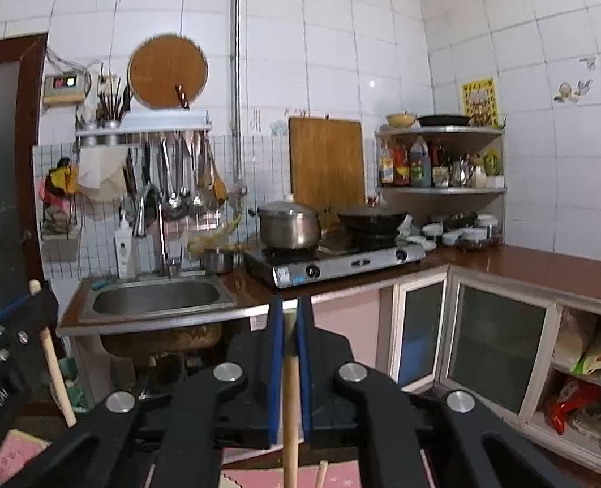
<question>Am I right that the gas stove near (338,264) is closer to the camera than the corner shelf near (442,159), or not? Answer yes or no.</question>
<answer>Yes</answer>
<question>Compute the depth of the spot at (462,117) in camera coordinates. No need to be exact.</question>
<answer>About 1.6 m</answer>
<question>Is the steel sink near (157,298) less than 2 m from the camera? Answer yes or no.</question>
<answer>Yes</answer>
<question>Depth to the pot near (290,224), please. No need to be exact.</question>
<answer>About 1.3 m</answer>
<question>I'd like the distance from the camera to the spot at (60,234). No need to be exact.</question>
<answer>About 1.1 m</answer>
